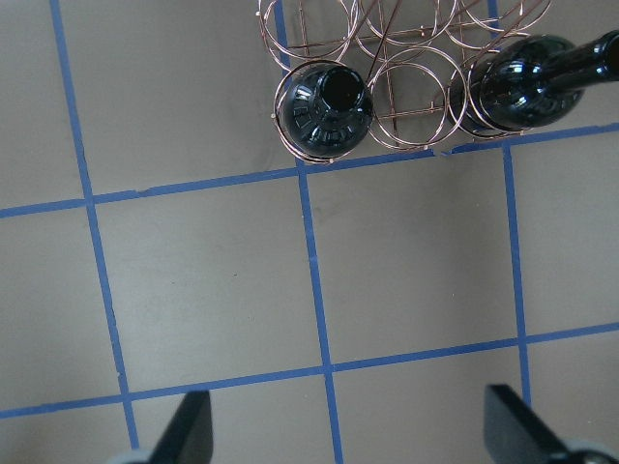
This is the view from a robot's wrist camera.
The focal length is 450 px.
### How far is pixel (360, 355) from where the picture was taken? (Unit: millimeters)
I'd estimate 541 millimeters.

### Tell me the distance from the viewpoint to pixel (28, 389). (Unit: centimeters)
It's about 53.5 centimeters away.

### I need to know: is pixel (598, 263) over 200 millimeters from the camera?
Yes.

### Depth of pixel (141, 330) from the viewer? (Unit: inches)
Close to 20.9 inches.

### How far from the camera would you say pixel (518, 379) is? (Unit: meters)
0.549 meters from the camera.

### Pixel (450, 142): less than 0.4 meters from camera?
No.

